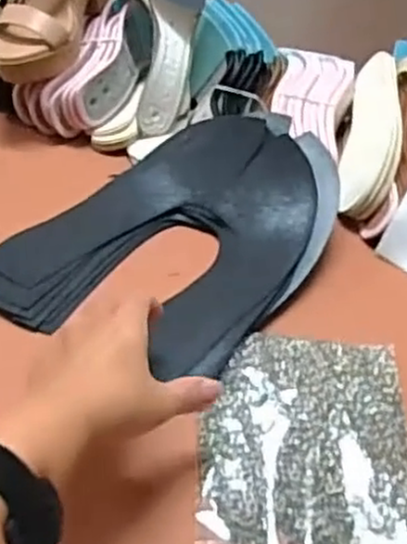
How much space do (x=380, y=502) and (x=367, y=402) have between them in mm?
71

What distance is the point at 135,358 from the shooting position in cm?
42.5

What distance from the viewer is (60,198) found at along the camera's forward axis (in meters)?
0.679

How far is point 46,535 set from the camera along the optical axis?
0.337m

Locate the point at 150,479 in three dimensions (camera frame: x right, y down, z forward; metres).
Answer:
(-0.034, 0.126, 0.477)

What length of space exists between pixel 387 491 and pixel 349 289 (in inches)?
7.30

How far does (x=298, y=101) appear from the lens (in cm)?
75.3

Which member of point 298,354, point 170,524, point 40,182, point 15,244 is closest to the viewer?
point 170,524

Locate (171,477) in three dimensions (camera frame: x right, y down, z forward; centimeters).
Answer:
(-2.1, 12.6, 48.2)

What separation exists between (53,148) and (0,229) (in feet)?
0.455

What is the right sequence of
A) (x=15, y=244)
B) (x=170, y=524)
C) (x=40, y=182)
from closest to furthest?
(x=170, y=524) < (x=15, y=244) < (x=40, y=182)

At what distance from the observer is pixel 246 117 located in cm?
67.6

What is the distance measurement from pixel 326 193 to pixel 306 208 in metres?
0.026

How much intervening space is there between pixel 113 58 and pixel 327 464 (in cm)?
47.3

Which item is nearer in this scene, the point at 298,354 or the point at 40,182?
the point at 298,354

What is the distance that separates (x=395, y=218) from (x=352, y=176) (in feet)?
0.305

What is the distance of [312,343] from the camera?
56.4 cm

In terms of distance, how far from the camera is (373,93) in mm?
777

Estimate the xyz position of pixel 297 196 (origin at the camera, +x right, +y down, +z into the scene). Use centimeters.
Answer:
(8.3, -6.8, 65.3)

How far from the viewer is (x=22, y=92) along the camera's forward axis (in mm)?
741

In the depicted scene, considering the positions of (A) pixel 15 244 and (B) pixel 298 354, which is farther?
(A) pixel 15 244

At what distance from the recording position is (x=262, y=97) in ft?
2.468
